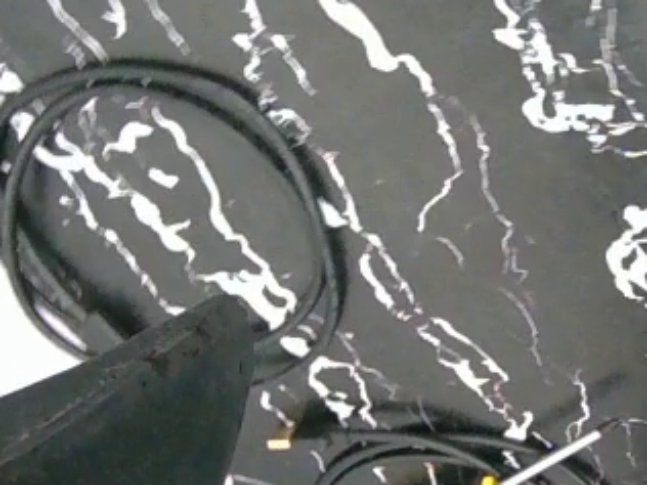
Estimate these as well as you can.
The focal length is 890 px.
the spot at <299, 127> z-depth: 34.8 cm
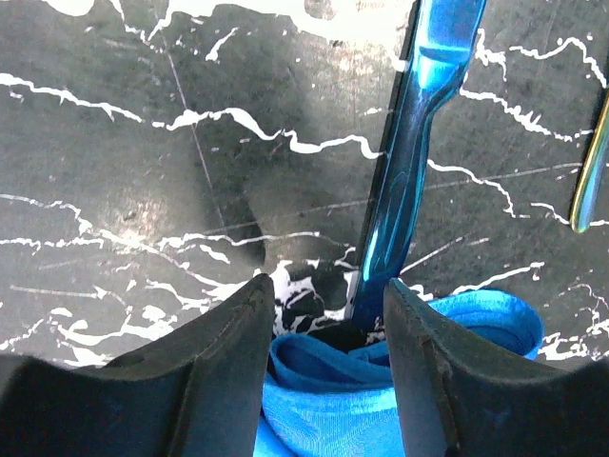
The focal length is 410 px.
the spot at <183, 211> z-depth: 13.9 cm
